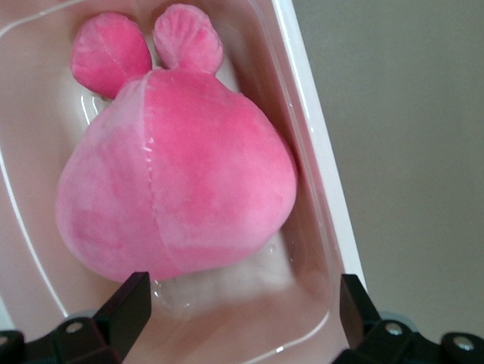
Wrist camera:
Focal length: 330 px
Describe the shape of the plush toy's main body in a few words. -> Rounded and plump
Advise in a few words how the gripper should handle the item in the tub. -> Squeeze gently; it's soft
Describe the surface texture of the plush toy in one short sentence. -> It has a soft, fuzzy surface with a stitched seam running down it.
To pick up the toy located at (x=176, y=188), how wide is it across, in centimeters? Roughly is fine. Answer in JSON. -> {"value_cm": 14}
